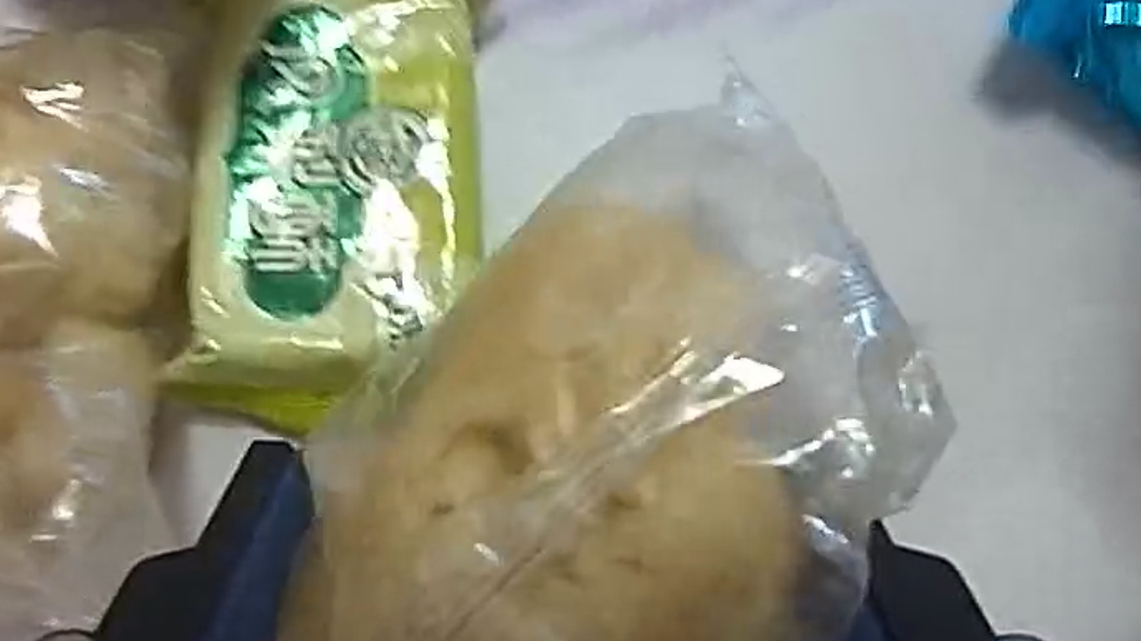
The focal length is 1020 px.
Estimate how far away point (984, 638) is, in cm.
8.0
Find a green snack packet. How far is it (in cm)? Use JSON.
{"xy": [337, 151], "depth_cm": 14.1}
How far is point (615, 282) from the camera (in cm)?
10.6
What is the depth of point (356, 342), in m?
0.133
